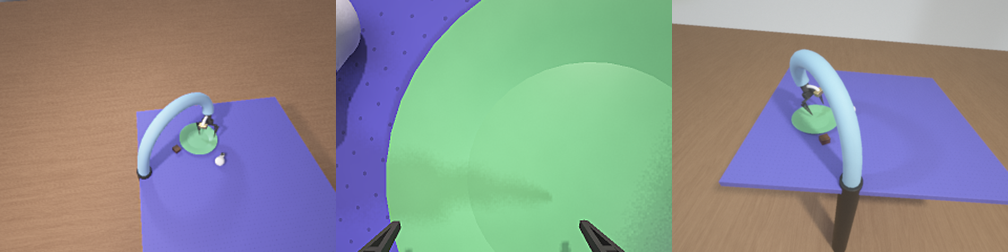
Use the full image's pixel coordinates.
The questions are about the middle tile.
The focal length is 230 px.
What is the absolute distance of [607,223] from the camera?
5.06 inches

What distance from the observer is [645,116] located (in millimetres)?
137

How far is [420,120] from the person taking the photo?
14.7 cm

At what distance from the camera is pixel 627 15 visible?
0.464 ft

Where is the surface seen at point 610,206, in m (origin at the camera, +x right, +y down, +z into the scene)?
(0.061, 0.048, 0.130)

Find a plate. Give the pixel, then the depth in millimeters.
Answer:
[604, 140], 138 millimeters

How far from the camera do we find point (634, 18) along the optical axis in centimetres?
14.1

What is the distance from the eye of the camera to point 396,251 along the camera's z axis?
0.488ft

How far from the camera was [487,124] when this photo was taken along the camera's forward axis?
151 mm

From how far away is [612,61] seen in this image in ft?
0.476

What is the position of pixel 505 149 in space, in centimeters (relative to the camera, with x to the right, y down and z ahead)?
(0.0, 1.7, 14.6)
